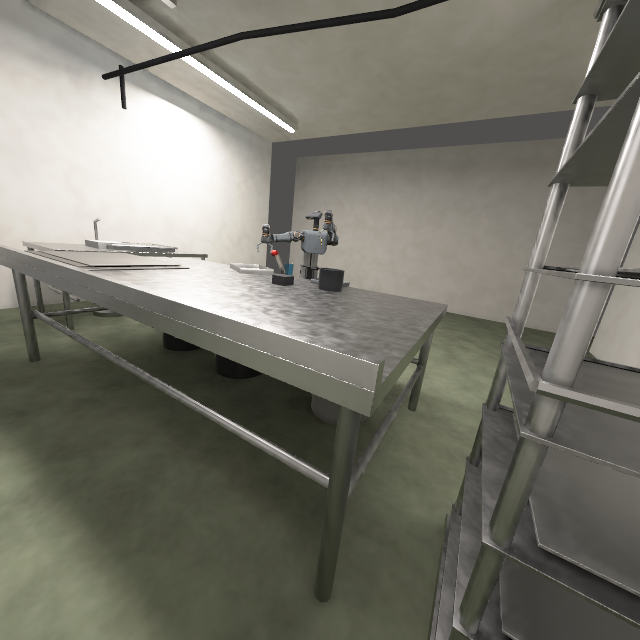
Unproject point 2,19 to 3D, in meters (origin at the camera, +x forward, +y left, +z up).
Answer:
(2.958, 3.462, 3.276)

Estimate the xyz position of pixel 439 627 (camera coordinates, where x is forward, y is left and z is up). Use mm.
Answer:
(812, -358, -921)

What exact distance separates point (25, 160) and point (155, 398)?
12.281 feet

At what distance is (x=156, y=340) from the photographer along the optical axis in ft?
9.783

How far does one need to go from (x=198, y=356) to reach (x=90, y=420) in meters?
1.078

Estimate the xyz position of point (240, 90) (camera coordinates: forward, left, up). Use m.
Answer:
(4.180, 1.225, 3.535)

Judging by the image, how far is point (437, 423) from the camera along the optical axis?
2036 mm

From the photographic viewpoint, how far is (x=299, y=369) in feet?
2.443

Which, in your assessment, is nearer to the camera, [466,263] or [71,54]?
[71,54]

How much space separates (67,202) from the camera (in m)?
3.729

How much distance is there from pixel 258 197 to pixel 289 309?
6.230 m

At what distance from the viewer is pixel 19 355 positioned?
7.735 feet

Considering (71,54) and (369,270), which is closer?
(71,54)

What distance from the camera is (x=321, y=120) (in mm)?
5182

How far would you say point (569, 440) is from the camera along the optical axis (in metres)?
0.471

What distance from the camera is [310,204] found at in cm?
768.7

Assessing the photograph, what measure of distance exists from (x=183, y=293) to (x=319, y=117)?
519.4 centimetres

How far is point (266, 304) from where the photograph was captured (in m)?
1.393

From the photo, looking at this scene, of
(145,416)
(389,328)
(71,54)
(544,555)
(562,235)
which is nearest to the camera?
(544,555)

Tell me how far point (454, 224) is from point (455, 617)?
659.6 cm

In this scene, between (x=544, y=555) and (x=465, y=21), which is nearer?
(x=544, y=555)

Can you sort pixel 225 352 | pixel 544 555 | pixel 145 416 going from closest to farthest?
1. pixel 544 555
2. pixel 225 352
3. pixel 145 416

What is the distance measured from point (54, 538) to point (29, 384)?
4.847 feet
